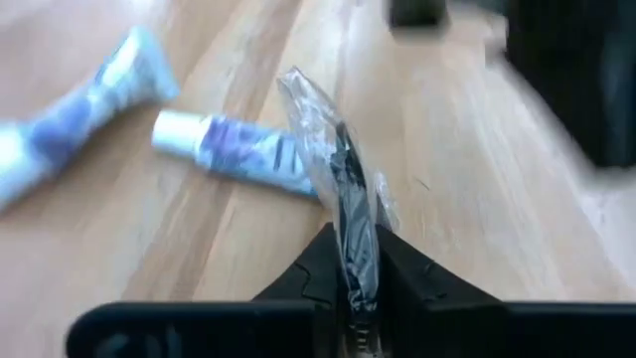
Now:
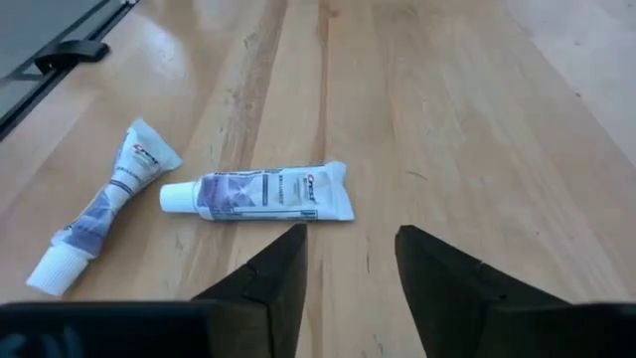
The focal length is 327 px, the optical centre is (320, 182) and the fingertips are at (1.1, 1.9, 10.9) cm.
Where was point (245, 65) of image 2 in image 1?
[263, 16]
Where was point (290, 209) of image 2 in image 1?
[300, 182]
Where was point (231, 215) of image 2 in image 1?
[233, 170]
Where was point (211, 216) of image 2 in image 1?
[210, 164]
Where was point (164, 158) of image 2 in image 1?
[162, 83]
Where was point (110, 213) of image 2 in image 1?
[90, 124]
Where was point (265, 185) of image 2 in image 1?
[279, 150]
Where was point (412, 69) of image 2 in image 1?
[426, 81]
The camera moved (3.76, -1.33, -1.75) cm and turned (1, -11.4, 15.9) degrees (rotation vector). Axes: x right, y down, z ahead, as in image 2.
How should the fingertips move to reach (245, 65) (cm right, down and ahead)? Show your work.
Same point in image 1: (263, 16)
Lens distortion: small
Without the rotation = (263, 16) rotated by (-1, 11.4, -15.9) degrees = (287, 40)
Disparity in x = 287 - 245 = 42 px
Pixels from centre = 287 - 320 = -33 px
Depth = (focal length × move right - pixels from centre × move ahead) / disparity = (327 × 3.76 - (-33) × (-1.75)) / 42 = (1229.52 - 57.75) / 42 = 1171.77 / 42 = 27.9 cm
Right of the camera = (x - centre x) × depth / focal length = (245 - 320) × 27.9 / 327 = -6.4 cm
Down from the camera = (y - centre y) × depth / focal length = (65 - 182) × 27.9 / 327 = -10.0 cm
Offset = (right, down, depth) - fingertips = (-6.4, -10.0, 27.9) - (1.1, 1.9, 10.9) = (-7.5, -11.9, 17.0) cm
Between the fingers? no
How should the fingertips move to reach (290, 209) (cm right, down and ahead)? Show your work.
Same point in image 1: (300, 182)
Lens distortion: small
Without the rotation = (300, 182) rotated by (-1, 11.4, -15.9) degrees = (366, 184)
Disparity in x = 366 - 290 = 76 px
Pixels from centre = 366 - 320 = 46 px
Depth = (focal length × move right - pixels from centre × move ahead) / disparity = (327 × 3.76 - 46 × (-1.75)) / 76 = (1229.52 - (-80.5)) / 76 = 1310.02 / 76 = 17.2 cm
Right of the camera = (x - centre x) × depth / focal length = (290 - 320) × 17.2 / 327 = -1.6 cm
Down from the camera = (y - centre y) × depth / focal length = (209 - 182) × 17.2 / 327 = 1.4 cm
Offset = (right, down, depth) - fingertips = (-1.6, 1.4, 17.2) - (1.1, 1.9, 10.9) = (-2.7, -0.5, 6.3) cm
Between the fingers? no
